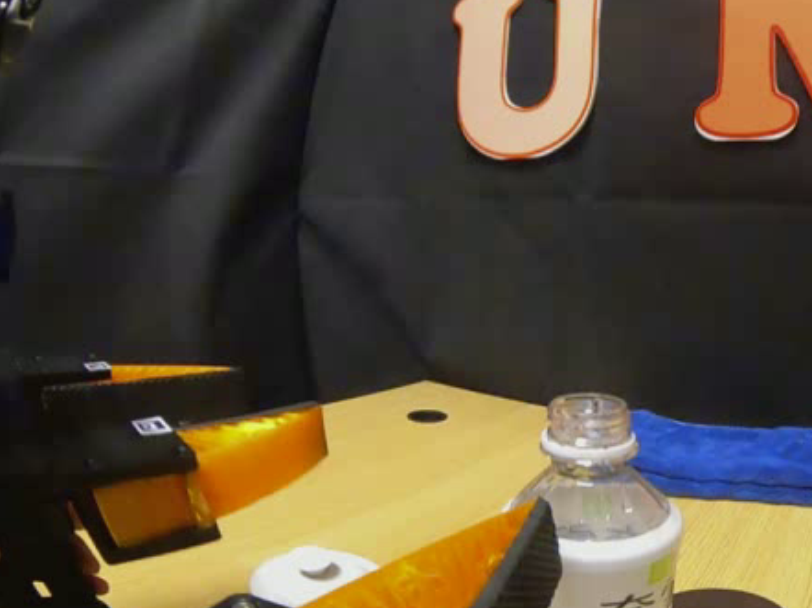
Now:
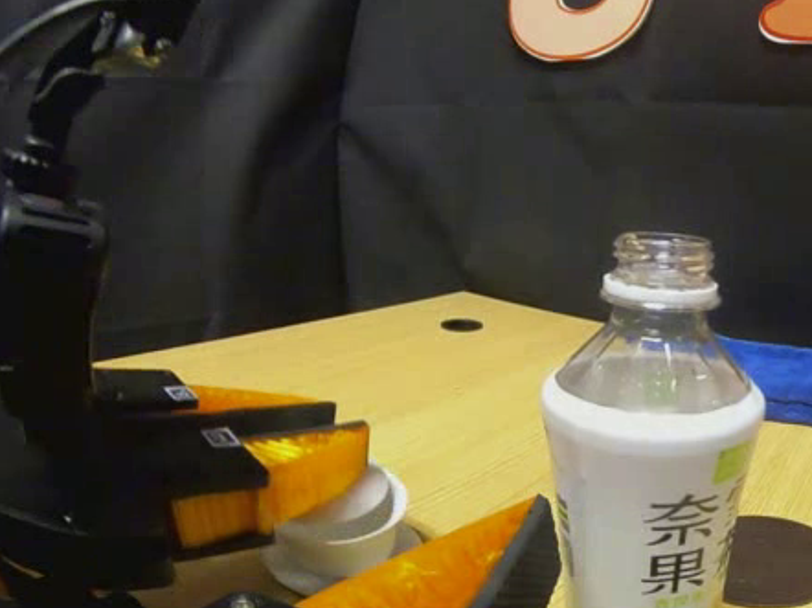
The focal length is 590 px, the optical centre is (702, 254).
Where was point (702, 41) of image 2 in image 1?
[642, 138]
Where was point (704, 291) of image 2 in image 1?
[623, 446]
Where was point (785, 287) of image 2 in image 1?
[733, 370]
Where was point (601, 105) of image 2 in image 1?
[550, 203]
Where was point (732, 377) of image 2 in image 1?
[654, 507]
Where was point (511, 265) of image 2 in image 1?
[471, 355]
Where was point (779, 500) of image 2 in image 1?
[733, 573]
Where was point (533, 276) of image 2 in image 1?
[493, 365]
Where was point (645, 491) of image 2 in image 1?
[593, 594]
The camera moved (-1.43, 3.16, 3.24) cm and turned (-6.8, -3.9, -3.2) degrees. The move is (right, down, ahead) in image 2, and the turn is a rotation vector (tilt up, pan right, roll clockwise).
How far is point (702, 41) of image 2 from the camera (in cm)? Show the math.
Same point in image 1: (642, 138)
Lens distortion: too large to triangulate
Depth ≈ 58.4 cm
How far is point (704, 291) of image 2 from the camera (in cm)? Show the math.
Same point in image 1: (623, 446)
Lens distortion: too large to triangulate
Depth ≈ 13.7 cm
